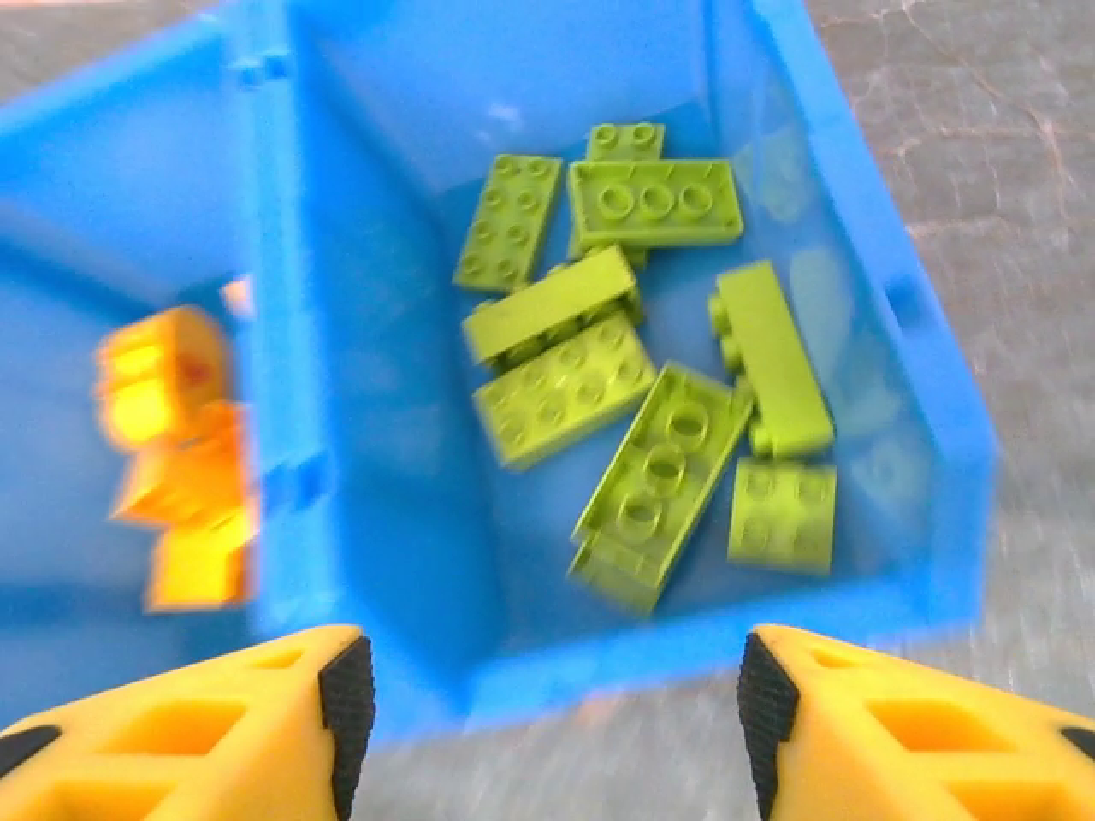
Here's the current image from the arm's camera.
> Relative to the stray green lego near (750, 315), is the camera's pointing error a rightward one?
No
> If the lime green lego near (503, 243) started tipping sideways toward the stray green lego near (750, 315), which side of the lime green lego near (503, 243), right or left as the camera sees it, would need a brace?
Right
